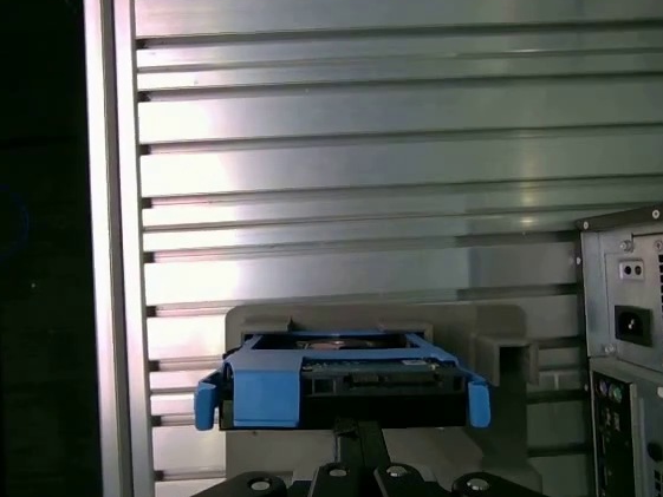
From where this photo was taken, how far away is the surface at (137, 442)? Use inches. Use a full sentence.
From the lens, the surface at (137, 442) is about 13.2 inches away.
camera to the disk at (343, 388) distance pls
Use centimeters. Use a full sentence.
In camera coordinates, the disk at (343, 388) has a depth of 18.7 centimeters.
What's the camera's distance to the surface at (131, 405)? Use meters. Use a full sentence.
The depth of the surface at (131, 405) is 0.336 meters.
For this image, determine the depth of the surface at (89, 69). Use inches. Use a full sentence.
The surface at (89, 69) lies at roughly 13.6 inches from the camera.
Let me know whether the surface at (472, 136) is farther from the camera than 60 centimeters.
No.
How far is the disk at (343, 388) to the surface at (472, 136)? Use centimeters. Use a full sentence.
Between the disk at (343, 388) and the surface at (472, 136), the distance is 23.9 centimeters.
